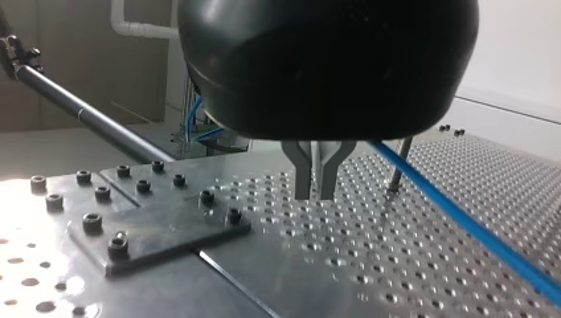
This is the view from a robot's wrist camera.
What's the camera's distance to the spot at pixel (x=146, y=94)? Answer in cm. The spot at pixel (x=146, y=94) sits about 263 cm away.
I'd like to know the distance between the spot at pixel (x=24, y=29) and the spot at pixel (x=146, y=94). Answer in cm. Just about 77 cm.
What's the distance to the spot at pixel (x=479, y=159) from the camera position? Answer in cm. 61 cm or so.
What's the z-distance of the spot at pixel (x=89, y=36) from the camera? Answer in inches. Somewhere near 88 in.
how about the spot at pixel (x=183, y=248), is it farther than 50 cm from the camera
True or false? false
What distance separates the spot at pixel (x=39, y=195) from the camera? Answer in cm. It's about 26 cm away.
